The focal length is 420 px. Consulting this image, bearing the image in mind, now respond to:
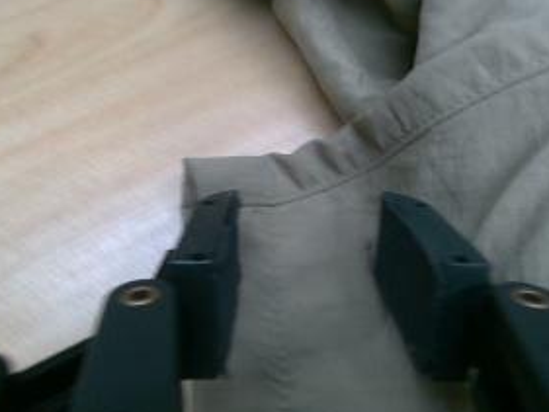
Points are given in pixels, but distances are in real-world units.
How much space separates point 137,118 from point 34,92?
0.119 feet

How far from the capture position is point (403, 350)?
88 mm

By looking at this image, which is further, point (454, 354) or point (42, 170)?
point (42, 170)

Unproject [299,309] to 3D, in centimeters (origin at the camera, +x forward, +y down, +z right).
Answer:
(9.1, 2.2, 0.5)

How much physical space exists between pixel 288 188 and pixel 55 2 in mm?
116

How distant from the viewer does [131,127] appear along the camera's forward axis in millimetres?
128

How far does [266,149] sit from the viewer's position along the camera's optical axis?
0.385 ft

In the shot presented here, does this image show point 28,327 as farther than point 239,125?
No

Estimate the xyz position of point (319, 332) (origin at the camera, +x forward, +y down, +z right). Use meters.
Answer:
(0.089, 0.027, 0.009)

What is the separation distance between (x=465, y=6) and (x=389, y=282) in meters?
0.083

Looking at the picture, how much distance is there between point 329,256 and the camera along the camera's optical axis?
95mm

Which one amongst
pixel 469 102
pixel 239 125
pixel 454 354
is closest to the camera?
pixel 454 354

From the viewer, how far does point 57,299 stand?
0.355ft

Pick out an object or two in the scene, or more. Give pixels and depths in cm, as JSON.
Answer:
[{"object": "cloth", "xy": [303, 291], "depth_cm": 9.2}]

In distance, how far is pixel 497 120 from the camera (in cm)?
10.4

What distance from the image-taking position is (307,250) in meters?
0.096

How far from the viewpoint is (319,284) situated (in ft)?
0.305

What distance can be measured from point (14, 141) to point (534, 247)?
5.67 inches
